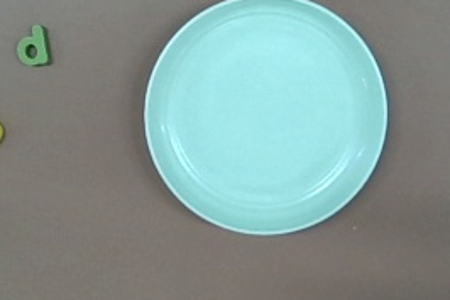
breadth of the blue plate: 200 millimetres
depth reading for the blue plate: 558 millimetres
